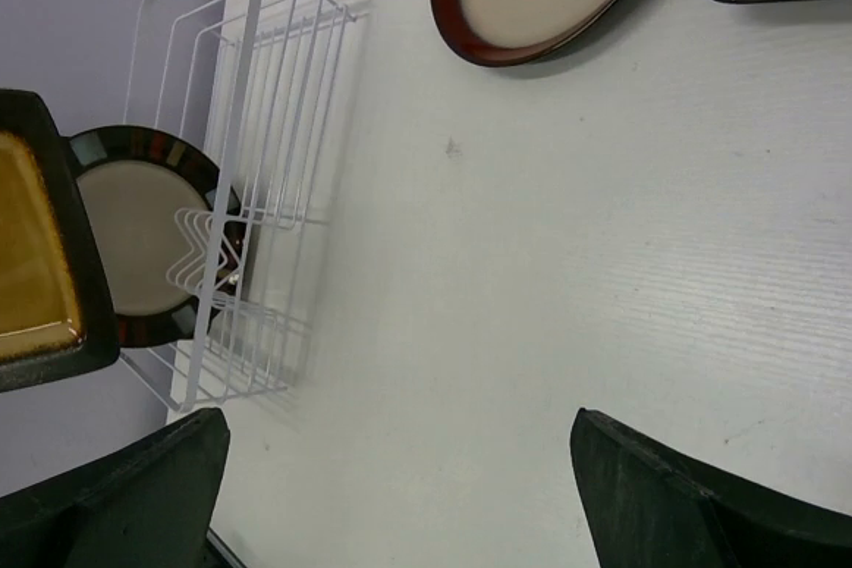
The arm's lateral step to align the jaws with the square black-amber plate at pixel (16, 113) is 9 in left.
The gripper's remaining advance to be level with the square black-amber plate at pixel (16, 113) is 10 in.
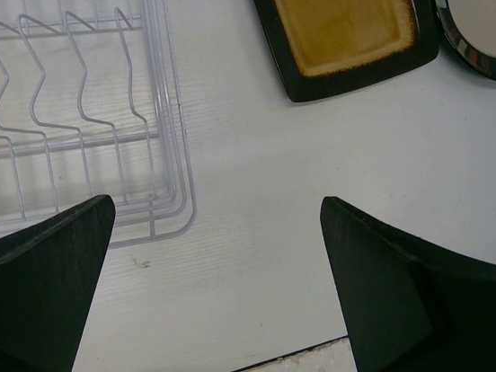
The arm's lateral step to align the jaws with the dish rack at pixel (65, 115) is 6 in left.
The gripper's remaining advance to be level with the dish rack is 7 in.
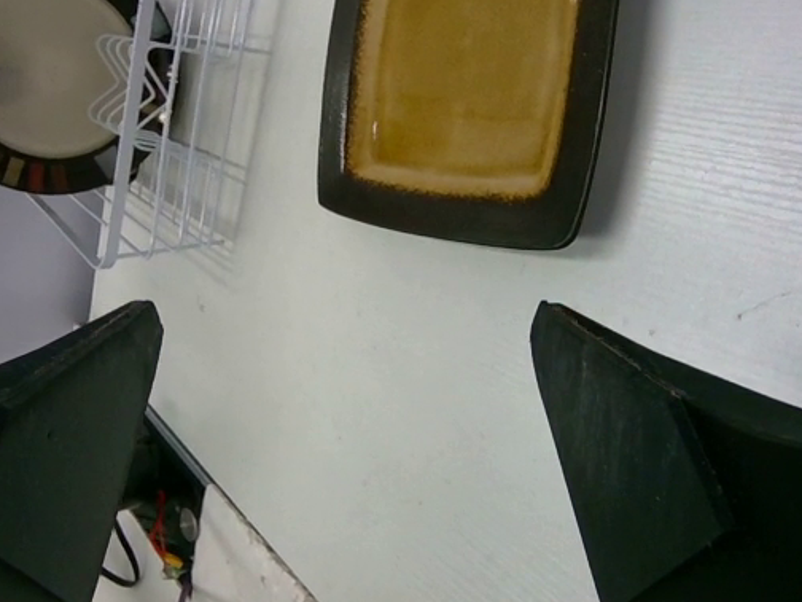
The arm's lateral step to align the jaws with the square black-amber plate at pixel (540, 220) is 4 in right.
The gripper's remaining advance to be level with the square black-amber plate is 4 in.
